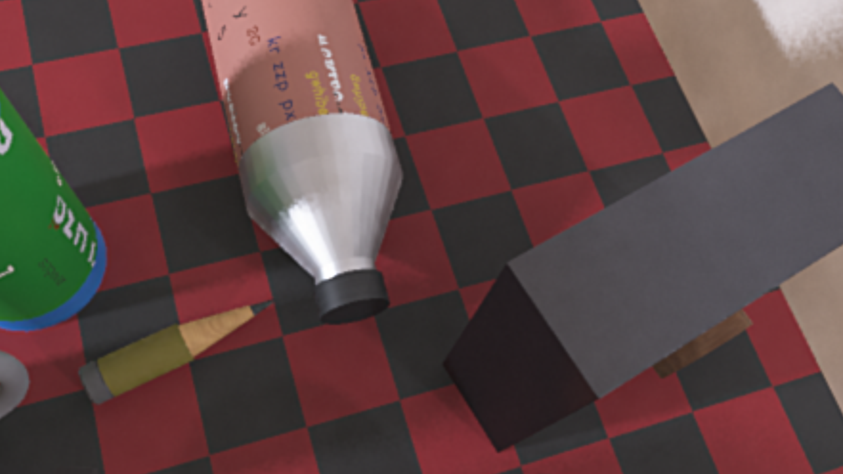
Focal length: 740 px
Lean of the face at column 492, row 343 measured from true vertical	0 degrees
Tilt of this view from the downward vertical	24 degrees
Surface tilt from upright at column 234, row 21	48 degrees
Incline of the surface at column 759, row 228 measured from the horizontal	0 degrees
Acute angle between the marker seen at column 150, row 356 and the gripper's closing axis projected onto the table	29 degrees
